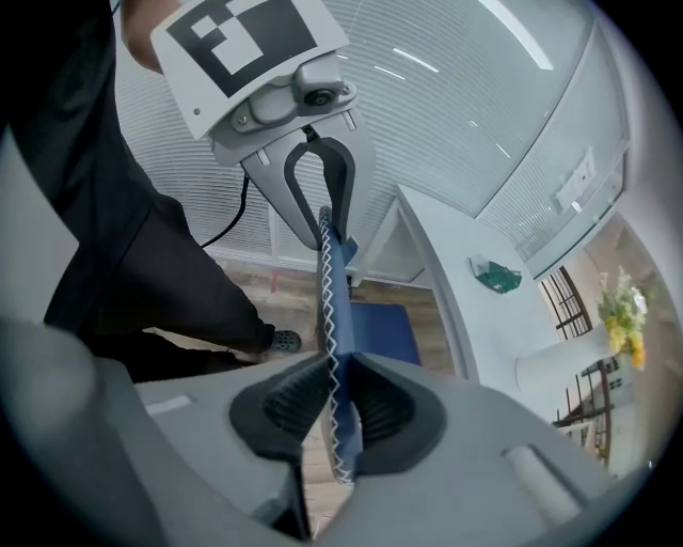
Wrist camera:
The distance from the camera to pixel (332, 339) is 0.114 m.
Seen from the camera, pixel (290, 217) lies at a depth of 0.127 m.
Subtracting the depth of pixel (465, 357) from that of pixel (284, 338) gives 0.553 m.
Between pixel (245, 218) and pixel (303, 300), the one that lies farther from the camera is pixel (303, 300).
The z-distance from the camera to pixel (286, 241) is 0.956 m.
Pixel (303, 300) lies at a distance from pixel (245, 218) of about 0.617 m.
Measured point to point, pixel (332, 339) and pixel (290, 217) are 0.103 m apart.
